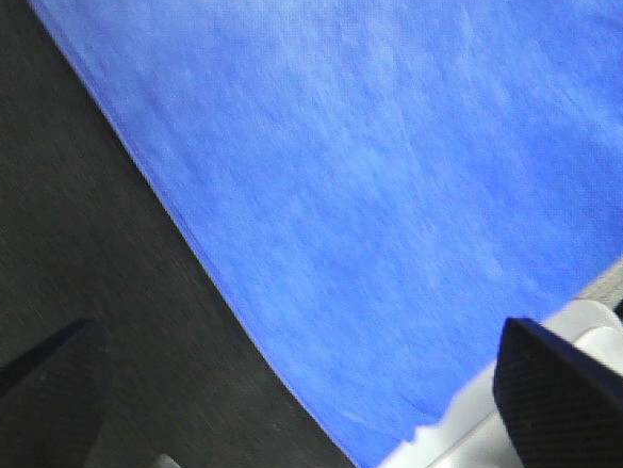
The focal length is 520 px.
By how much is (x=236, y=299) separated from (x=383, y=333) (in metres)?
0.084

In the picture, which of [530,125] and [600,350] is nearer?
[530,125]

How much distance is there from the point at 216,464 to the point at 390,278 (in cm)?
13.3

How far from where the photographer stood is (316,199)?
27.8cm

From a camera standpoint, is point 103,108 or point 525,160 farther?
point 525,160

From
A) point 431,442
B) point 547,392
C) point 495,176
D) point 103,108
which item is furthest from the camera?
point 431,442

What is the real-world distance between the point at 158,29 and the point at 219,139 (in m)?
0.058

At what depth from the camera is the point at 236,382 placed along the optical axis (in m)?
0.276

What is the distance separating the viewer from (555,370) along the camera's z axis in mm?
99

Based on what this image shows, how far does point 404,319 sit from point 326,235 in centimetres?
6.6

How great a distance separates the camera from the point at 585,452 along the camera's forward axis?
0.091 metres

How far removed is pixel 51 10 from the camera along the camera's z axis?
0.772 ft

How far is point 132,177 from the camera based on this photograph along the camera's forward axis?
0.253m

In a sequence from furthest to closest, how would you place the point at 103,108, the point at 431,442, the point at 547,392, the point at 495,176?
the point at 431,442, the point at 495,176, the point at 103,108, the point at 547,392

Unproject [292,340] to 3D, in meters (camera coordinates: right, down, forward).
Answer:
(-0.010, 0.056, 0.278)

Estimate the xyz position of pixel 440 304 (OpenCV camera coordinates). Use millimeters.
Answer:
(73, 40, 302)

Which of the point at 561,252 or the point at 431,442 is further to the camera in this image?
the point at 431,442

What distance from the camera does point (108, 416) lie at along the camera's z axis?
10.22 inches

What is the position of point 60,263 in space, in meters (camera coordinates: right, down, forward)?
(-0.118, 0.014, 0.247)

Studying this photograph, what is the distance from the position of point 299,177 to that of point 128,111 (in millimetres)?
90

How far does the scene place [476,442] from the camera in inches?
21.37

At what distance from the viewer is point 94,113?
0.245 metres

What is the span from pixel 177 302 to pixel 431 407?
156 mm
